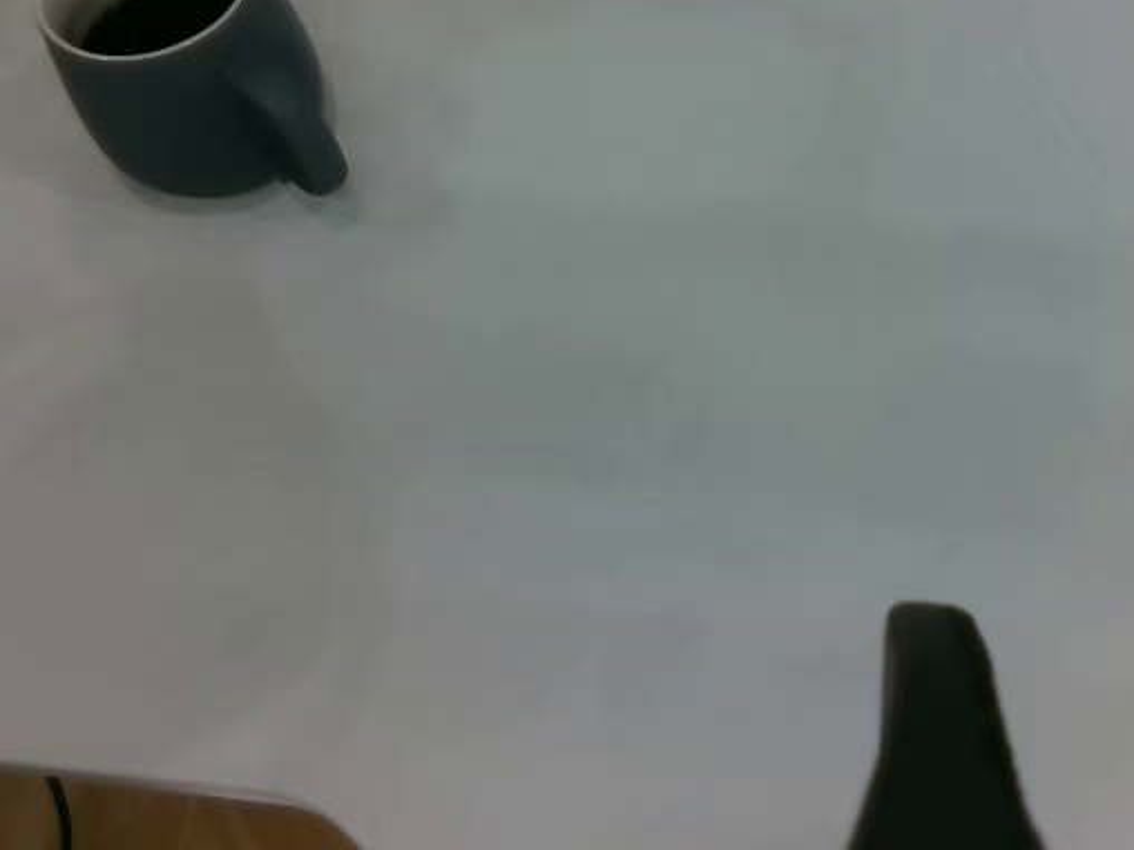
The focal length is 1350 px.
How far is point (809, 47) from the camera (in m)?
0.631
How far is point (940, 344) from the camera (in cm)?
55.5
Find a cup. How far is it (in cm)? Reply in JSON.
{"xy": [170, 92], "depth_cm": 52.9}
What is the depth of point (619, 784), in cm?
46.7
